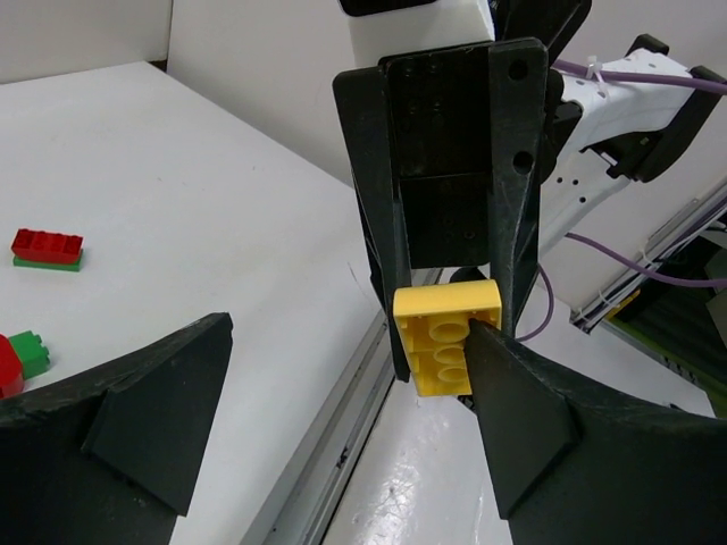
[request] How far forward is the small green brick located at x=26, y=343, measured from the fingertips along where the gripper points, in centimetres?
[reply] Estimated 12.8 centimetres.
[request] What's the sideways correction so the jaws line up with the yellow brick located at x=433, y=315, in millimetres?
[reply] 28 millimetres right to line up with the yellow brick located at x=433, y=315.
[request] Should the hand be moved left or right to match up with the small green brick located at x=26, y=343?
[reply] Going by the photo, left.
